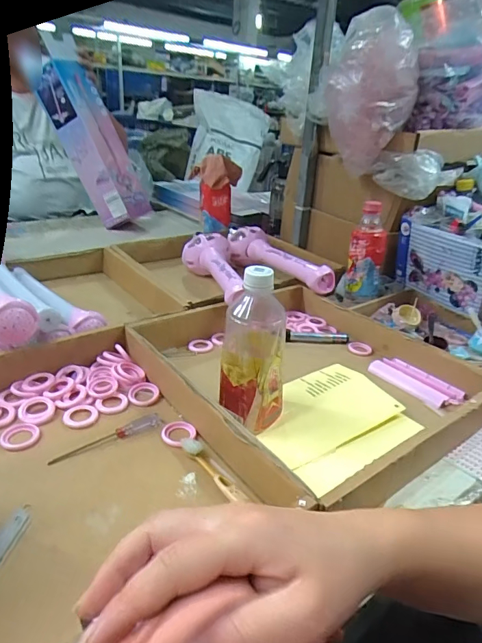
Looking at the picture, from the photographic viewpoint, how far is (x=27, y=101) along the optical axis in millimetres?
1219

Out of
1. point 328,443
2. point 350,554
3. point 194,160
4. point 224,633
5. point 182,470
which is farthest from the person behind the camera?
point 194,160

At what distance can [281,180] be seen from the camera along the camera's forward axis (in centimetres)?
108.0

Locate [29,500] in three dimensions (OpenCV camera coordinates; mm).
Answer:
(-191, 161, 389)

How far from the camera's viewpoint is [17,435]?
0.456 metres

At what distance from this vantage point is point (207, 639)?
170 millimetres

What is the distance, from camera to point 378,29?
0.715 metres

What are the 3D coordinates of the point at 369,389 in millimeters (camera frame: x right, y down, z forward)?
(167, 88, 560)

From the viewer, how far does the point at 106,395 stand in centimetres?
52.5

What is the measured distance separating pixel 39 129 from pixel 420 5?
3.373 feet

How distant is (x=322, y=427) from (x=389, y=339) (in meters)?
0.228

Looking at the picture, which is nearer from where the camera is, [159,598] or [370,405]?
[159,598]

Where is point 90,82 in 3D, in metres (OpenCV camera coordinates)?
(-0.381, -0.605, 1.093)

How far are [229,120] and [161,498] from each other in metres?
1.753

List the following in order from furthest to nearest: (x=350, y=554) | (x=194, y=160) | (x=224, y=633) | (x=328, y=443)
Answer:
1. (x=194, y=160)
2. (x=328, y=443)
3. (x=350, y=554)
4. (x=224, y=633)

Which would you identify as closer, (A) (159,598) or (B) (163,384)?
(A) (159,598)

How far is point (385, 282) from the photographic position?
0.840 meters

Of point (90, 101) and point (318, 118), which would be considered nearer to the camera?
point (318, 118)

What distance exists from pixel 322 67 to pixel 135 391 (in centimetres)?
69.4

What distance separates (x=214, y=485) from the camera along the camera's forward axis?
417 mm

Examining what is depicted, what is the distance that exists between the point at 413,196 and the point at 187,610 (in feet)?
2.456

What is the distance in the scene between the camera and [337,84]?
74.2 centimetres
